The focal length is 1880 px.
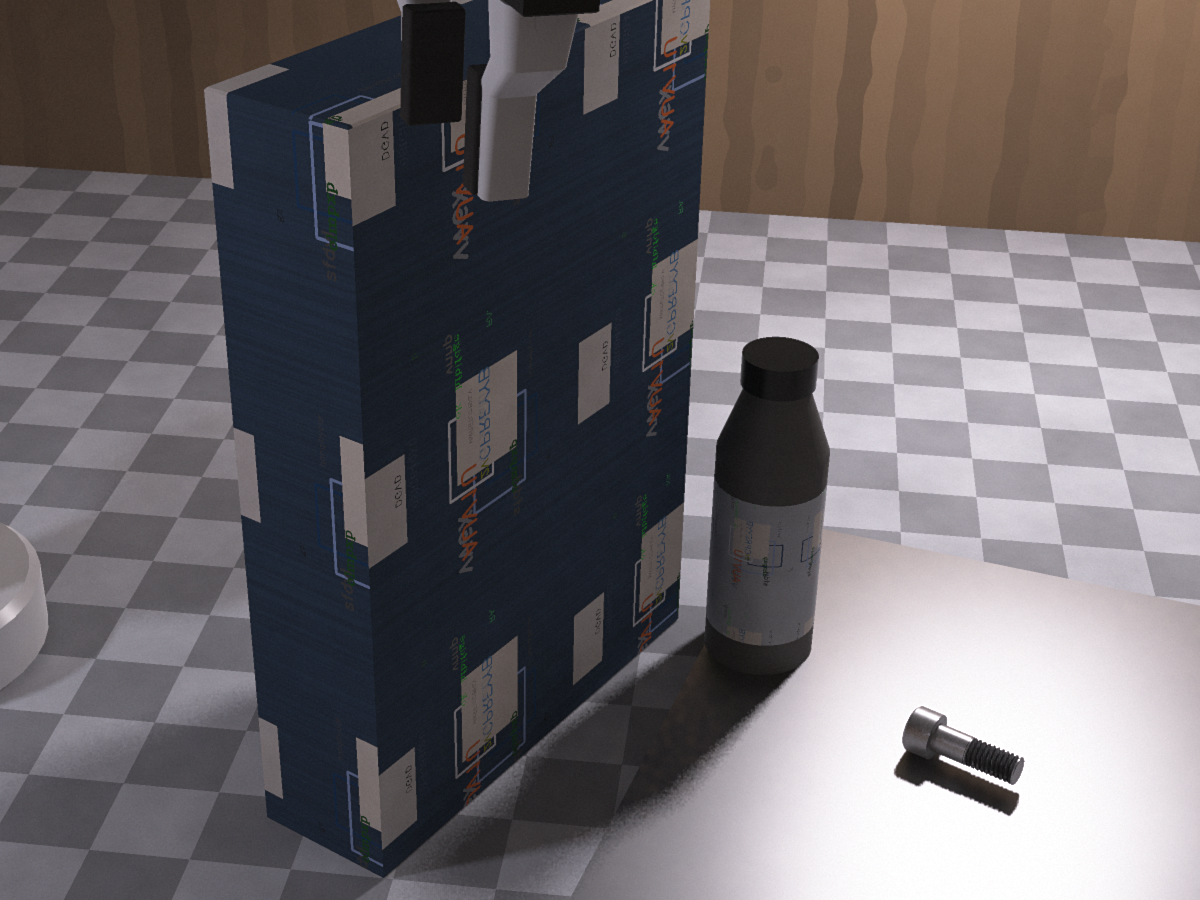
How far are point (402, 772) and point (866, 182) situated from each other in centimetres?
64.8

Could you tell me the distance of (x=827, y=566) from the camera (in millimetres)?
856

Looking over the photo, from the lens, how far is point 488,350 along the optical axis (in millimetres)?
629

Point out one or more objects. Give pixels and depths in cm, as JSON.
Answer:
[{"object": "bolt", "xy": [958, 746], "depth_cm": 72.5}, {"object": "bottle", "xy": [768, 513], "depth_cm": 74.5}]

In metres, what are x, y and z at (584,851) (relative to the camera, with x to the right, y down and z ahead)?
(-0.006, 0.147, 0.691)

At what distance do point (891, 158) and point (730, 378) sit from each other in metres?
0.250

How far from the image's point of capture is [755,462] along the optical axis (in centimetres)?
73.7

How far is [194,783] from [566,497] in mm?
180

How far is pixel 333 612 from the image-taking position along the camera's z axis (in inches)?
24.75

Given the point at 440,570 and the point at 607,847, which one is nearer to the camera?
the point at 440,570

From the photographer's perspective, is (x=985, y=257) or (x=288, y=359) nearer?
(x=288, y=359)

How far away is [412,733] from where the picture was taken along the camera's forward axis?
2.172ft

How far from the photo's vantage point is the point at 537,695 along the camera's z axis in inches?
28.80

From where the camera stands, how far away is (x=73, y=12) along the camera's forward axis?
119.9 cm

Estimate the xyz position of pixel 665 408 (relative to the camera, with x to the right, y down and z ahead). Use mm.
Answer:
(26, -17, 749)

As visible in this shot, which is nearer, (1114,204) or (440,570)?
(440,570)

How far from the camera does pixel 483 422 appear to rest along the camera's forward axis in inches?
25.19

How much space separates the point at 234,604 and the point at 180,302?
1.025 feet
